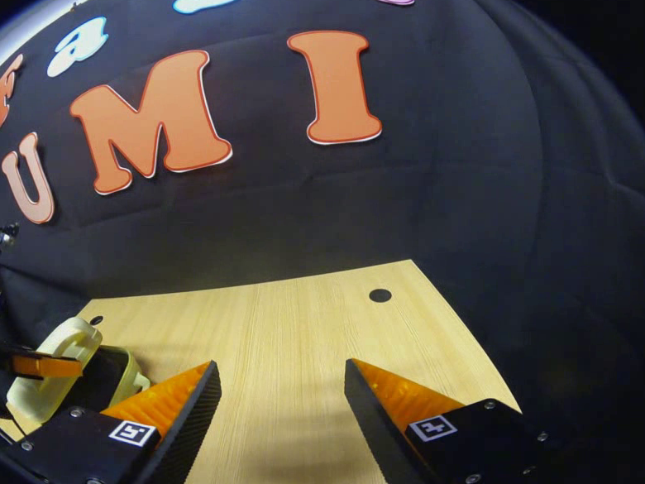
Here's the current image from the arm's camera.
I want to know how far the spot at (418, 140) is from the camera. No need to be exact.
Depth: 0.54 m.
At what distance from the camera does the spot at (387, 359) appear? No need to be exact.
That's 0.43 m.
How far does the spot at (150, 429) sit from the spot at (100, 319)? No need to be exact.
About 0.83 m, straight-line.
Checking: how far is the spot at (100, 319) from my camera right now? No need to be exact.
It's roughly 0.57 m from the lens.
What's the camera depth reading for the spot at (461, 88)? No need to be exact.
Somewhere near 0.47 m.
How far back from the lens is the spot at (467, 137)? No need to be exact.
Its depth is about 0.54 m.
